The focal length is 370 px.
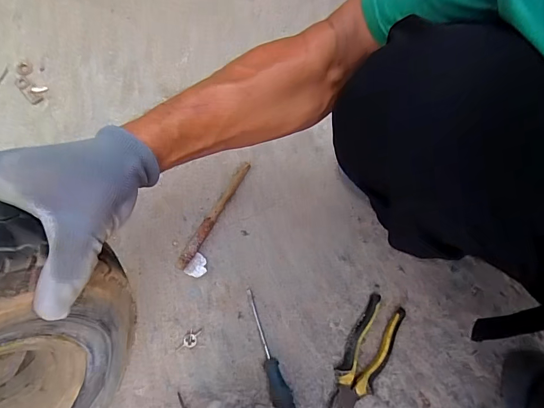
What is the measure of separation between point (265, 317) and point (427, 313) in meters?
0.240

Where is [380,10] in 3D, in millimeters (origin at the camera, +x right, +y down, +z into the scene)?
(81, -146, 292)

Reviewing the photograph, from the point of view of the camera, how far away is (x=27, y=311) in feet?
0.683

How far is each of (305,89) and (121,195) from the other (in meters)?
0.192

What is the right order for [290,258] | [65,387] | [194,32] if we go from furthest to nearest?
[194,32]
[290,258]
[65,387]

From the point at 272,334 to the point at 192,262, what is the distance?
6.08 inches

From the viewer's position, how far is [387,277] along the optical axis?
0.584 m

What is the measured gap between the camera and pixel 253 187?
0.603 meters

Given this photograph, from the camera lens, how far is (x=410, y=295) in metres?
0.579

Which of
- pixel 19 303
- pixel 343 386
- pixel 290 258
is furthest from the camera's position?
pixel 290 258

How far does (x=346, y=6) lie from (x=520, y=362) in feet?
1.738

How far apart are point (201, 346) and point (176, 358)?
38 mm

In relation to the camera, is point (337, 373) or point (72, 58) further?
point (72, 58)

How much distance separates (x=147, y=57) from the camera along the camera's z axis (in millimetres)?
650

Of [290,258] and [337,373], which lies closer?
[337,373]

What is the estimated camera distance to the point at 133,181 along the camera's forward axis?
0.847 ft

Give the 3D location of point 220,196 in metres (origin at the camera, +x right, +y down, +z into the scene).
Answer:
(-0.084, -0.012, 0.591)

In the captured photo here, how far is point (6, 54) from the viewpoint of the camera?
0.622 meters

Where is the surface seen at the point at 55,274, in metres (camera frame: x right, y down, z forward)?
(-0.124, 0.040, 0.204)

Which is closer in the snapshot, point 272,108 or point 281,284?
point 272,108

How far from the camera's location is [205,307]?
1.773 feet

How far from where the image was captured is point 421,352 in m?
0.557

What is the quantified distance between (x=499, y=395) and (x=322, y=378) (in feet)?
0.808
